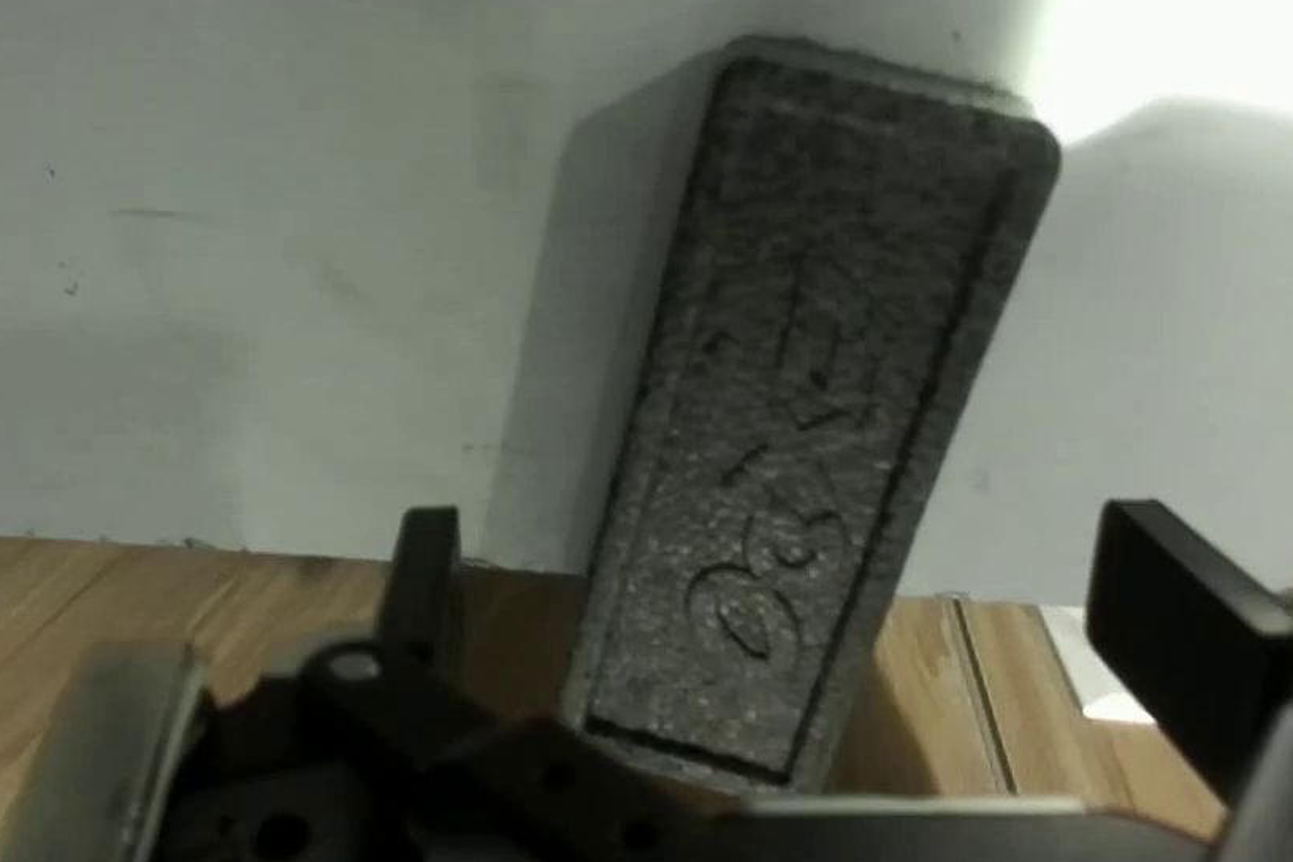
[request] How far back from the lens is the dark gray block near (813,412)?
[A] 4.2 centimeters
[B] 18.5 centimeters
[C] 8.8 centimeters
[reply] B
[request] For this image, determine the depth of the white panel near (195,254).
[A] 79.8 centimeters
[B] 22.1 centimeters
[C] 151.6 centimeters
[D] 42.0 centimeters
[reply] B
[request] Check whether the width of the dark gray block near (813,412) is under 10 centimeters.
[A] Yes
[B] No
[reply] A
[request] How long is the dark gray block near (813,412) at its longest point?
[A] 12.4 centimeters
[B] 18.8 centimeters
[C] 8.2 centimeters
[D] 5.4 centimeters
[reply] A
